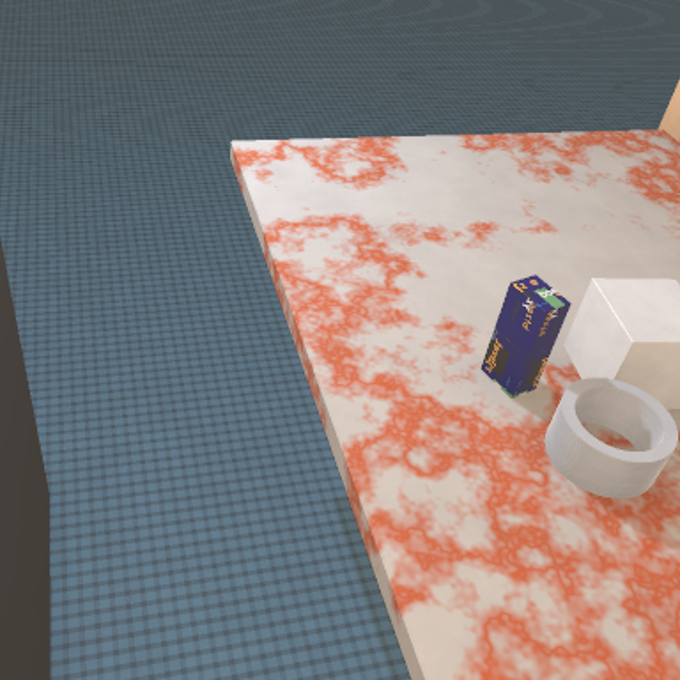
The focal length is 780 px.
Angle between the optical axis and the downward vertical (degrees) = 49
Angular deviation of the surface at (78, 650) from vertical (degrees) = 90
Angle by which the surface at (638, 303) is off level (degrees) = 0
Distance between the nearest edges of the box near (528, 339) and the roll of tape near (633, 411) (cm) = 3.8
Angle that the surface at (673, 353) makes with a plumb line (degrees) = 0
